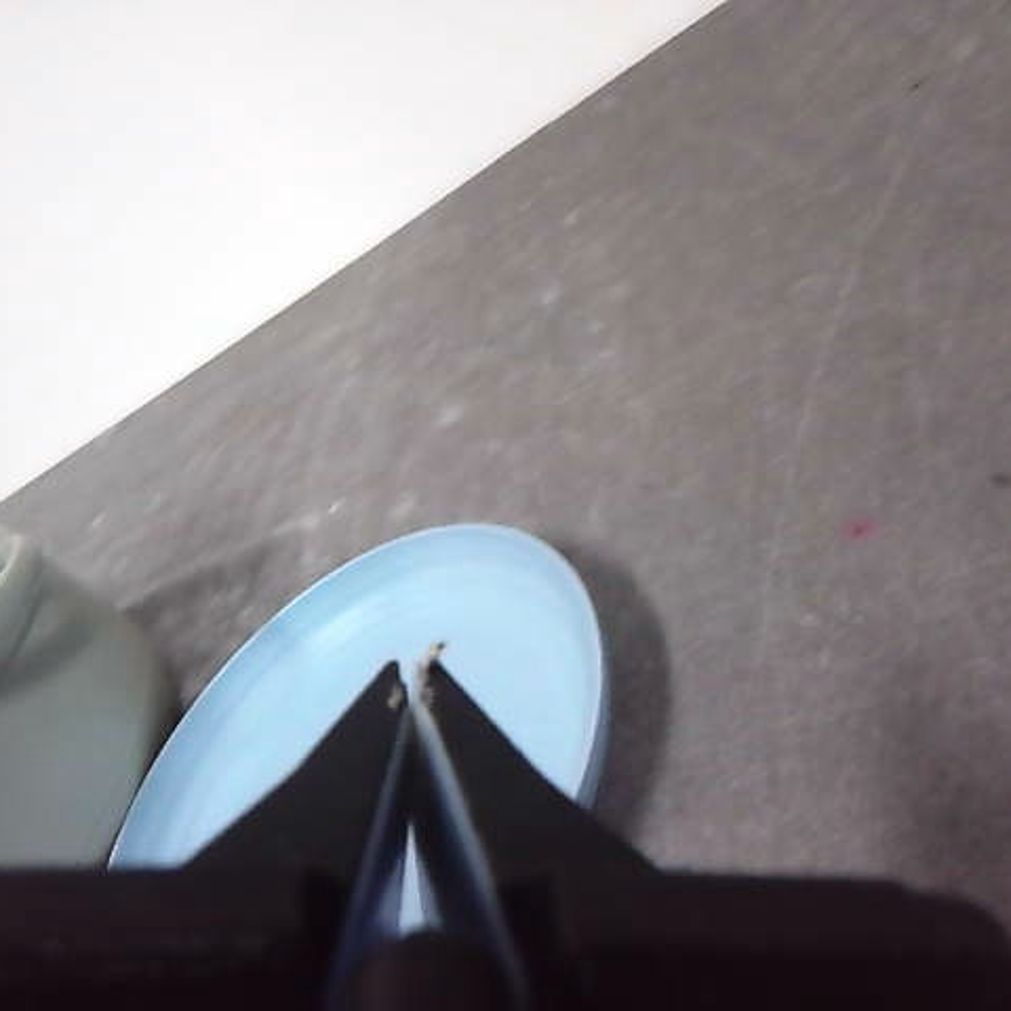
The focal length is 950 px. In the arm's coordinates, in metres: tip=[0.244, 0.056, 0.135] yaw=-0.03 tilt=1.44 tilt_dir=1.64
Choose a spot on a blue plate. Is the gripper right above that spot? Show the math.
Blue plate: at (487, 590)
Spot straight below the gripper: below the picture
Gap right in the picture ≈ -0.040 m
Gap up in the picture ≈ 0.177 m
Picture right, in the arm's axes = (cos(yaw), sin(yaw)) = (cos(-0.03), sin(-0.03)) = (1.000, -0.030)
Picture up, in the arm's axes = (-sin(yaw), cos(yaw)) = (0.030, 1.000)
Move = gap right × picture right + gap up × picture up = -0.040 × (1.000, -0.030) + 0.177 × (0.030, 1.000) = (-0.035, 0.178) m
Target = tip + move = (0.244, 0.056) + (-0.035, 0.178) = (0.209, 0.234) m
Length of the move = √((-0.035)² + 0.178²) = 0.181 m
Lined up (within 0.02 m)? 0.181 ≥ 0.02, so no
